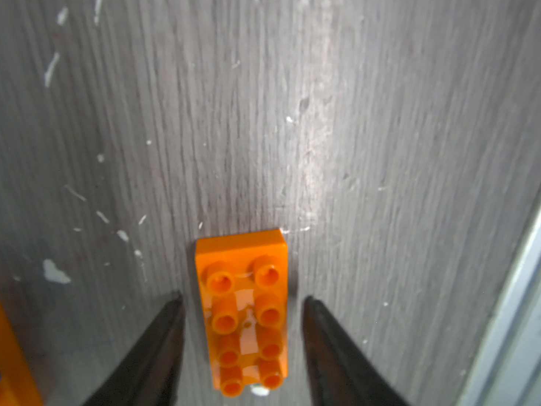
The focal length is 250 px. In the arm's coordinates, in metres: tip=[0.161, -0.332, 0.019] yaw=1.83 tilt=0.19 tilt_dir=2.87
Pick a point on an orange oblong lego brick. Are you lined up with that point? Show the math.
Orange oblong lego brick: pixel (244, 311)
Going straight down, the gripper lands at: (239, 316)
Gap right in the image: about 0.002 m
Gap up in the image: about 0.006 m
Image right, in the arm's axes = (cos(yaw), sin(yaw)) = (cos(1.83), sin(1.83)) = (-0.256, 0.967)
Image up, in the arm's axes = (-sin(yaw), cos(yaw)) = (-0.967, -0.256)
Move = gap right * image right + gap up * image up = 0.002 * (-0.256, 0.967) + 0.006 * (-0.967, -0.256) = (-0.006, 0.000) m
Goal = tip + move = (0.161, -0.332) + (-0.006, 0.000) = (0.155, -0.332) m
Length of the move = sqrt((-0.006)^2 + 0.000^2) = 0.006 m
Lined up (within 0.02 m)? 0.006 < 0.02, so yes
